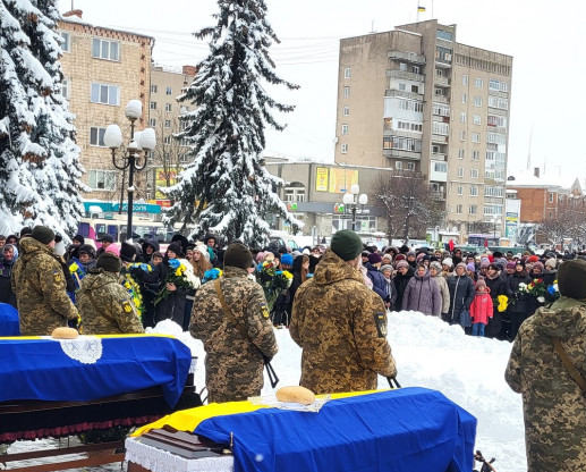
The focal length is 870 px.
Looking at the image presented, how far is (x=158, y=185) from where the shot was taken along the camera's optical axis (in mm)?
73592

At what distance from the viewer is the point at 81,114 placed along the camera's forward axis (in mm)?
57581

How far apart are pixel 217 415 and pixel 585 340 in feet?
6.80

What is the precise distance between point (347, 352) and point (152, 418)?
2.70 metres

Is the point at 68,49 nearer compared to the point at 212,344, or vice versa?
the point at 212,344

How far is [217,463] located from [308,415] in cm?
76

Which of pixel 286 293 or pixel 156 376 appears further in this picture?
pixel 286 293

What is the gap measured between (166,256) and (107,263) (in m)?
8.10

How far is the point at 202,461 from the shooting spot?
425cm

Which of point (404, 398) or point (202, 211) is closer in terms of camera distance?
point (404, 398)

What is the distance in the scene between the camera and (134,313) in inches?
342

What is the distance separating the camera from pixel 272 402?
16.6ft

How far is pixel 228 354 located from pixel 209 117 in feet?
75.2

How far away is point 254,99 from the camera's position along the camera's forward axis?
2895cm

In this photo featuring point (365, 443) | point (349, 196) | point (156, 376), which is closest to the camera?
point (365, 443)

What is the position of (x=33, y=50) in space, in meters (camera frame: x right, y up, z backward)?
(-7.33, 5.26, -25.34)

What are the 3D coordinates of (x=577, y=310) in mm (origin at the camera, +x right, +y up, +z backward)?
(1610, -420, -4796)

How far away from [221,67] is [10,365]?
2270cm

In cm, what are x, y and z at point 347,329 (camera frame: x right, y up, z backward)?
(40, -69, -635)

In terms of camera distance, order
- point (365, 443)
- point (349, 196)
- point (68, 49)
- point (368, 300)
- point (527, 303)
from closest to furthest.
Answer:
point (365, 443), point (368, 300), point (527, 303), point (349, 196), point (68, 49)

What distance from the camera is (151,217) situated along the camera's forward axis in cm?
5978

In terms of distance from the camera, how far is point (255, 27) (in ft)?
95.9

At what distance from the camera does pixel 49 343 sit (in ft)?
25.0
